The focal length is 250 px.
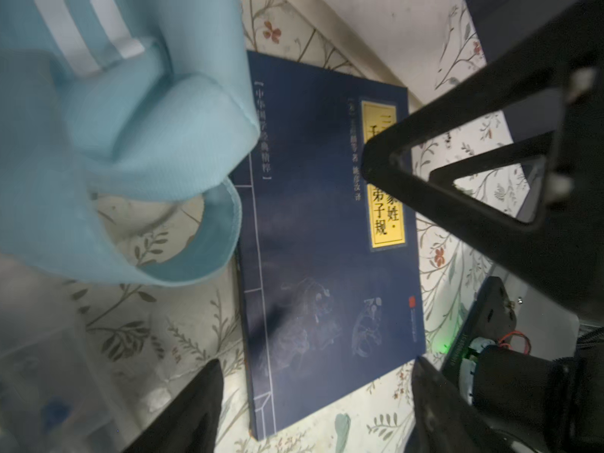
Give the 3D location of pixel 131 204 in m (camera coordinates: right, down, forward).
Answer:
(-0.073, -0.009, 0.113)

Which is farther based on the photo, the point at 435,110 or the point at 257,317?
the point at 257,317

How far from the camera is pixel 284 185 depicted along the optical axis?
138 mm

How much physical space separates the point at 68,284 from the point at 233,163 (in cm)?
7.9

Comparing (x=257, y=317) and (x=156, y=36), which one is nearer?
(x=156, y=36)

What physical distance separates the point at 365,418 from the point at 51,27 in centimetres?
22.8

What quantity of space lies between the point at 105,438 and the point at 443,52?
0.345 m

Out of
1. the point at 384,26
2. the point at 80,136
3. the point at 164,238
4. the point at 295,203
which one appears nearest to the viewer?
the point at 80,136

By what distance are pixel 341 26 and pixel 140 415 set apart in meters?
0.228

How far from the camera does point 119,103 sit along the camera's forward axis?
0.072m

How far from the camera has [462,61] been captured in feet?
0.836

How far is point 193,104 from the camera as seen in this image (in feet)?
0.240

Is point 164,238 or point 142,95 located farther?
point 164,238

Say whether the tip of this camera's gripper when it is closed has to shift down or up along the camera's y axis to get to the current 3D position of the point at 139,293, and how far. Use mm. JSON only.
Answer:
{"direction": "up", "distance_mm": 24}

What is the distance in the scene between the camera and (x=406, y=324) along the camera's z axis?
176 mm

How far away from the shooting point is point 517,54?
0.058 m

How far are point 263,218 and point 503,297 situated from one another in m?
0.284

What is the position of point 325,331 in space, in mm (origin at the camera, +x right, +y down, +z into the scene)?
(14, 57, 146)

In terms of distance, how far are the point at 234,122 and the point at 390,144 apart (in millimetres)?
51

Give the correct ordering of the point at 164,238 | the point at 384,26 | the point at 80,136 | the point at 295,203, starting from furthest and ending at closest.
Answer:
1. the point at 384,26
2. the point at 295,203
3. the point at 164,238
4. the point at 80,136

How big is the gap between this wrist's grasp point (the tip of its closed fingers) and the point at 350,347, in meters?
0.067

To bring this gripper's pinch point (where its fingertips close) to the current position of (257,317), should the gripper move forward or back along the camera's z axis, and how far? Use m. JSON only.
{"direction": "forward", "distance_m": 0.036}

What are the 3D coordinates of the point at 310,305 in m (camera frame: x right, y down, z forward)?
(0.005, 0.041, 0.143)

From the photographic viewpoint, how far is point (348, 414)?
0.163m

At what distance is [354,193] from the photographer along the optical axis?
0.160 meters

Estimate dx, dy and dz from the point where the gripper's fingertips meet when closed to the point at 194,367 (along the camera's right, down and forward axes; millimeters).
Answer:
(-54, 11, 27)

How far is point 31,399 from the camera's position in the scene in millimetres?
95
